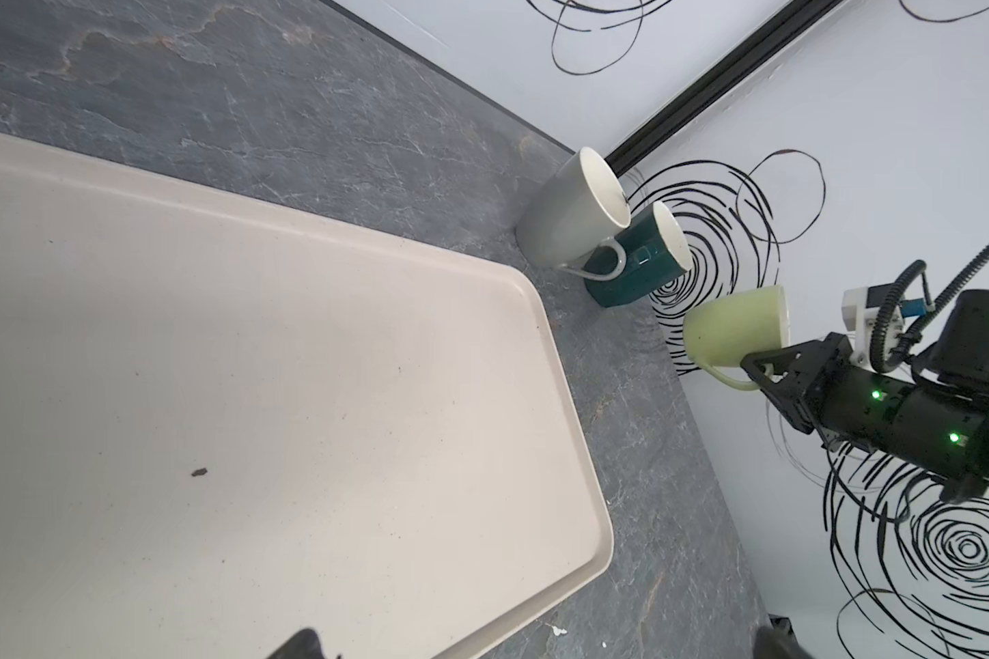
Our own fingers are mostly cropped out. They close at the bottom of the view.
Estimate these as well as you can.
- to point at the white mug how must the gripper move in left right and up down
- 2.8 cm right, 2.0 cm up
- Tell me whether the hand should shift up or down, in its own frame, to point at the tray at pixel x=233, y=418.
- down
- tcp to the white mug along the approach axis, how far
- approximately 39.5 cm
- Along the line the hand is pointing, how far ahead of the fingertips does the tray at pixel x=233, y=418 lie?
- approximately 13.4 cm
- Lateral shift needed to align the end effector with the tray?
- 15.3 cm left
